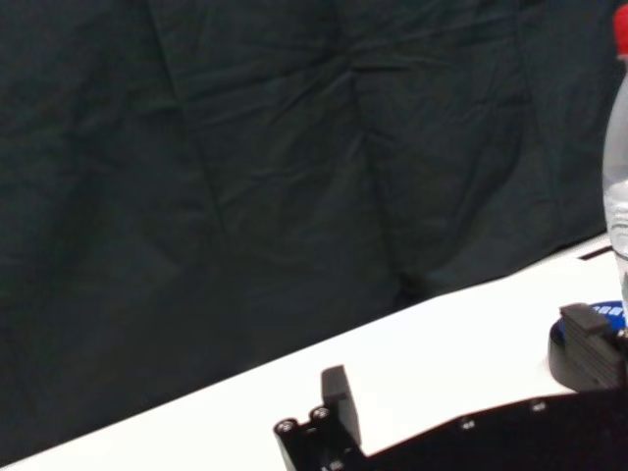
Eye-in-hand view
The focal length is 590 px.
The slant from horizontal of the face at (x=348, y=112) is 83°.
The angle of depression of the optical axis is 11°.
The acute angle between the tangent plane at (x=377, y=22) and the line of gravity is 5°.
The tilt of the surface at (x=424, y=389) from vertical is 90°.
